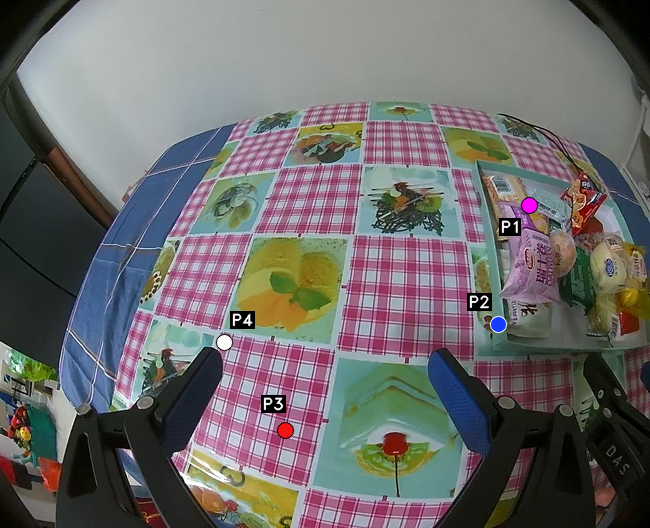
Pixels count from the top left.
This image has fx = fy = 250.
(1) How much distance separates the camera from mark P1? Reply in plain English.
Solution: From where the picture was taken, mark P1 is about 19.0 centimetres away.
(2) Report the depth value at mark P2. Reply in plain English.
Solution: Mark P2 is at a depth of 17.1 centimetres.
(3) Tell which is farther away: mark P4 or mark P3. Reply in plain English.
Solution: From the camera's viewpoint, the farther of mark P4 and mark P3 is mark P4.
